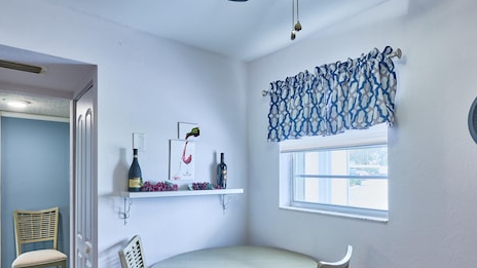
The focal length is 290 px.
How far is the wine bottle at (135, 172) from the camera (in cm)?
201.6
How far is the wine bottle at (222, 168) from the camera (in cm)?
251.8
